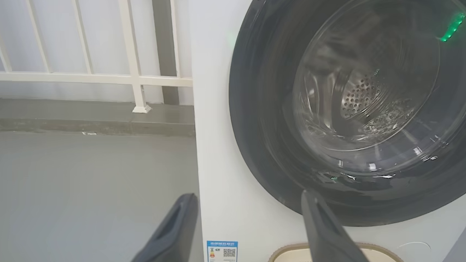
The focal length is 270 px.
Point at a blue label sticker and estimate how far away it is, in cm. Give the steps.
Pixel: (221, 249)
Edges: (207, 256), (237, 256)
Size in the image = 237 - 207 = 30 px
Physical size ≈ 6.3 cm
Distance = focal length * physical size / size in the image = 270 * 6.3 / 30 = 56.7 cm
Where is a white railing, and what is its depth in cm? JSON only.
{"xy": [134, 80], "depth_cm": 106.0}
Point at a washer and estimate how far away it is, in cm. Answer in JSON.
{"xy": [374, 63], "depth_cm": 44.2}
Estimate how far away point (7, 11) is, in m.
0.907
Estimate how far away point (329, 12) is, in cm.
35.6
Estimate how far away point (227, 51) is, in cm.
37.9
